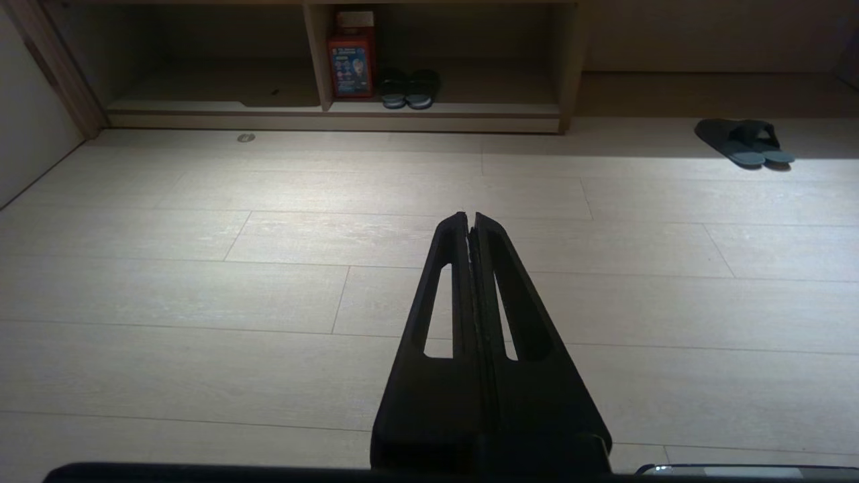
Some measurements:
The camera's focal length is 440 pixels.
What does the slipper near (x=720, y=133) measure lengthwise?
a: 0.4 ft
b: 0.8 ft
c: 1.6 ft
b
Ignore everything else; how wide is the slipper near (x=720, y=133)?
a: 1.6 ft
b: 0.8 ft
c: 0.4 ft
c
